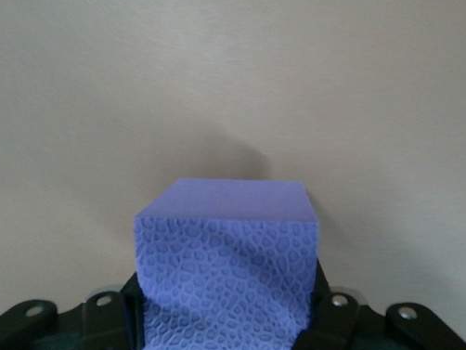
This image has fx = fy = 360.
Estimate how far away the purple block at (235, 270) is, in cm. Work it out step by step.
True size ≈ 5.9 cm
Opposite edges: (137, 270), (315, 270)
Size in pixels = 315 - 137 = 178 px
Distance from the camera = focal length × true size / size in pixels = 360 × 5.9 / 178 = 11.9 cm
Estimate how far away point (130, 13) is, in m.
0.20
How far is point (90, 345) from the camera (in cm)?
8.7
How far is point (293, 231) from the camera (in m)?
0.12
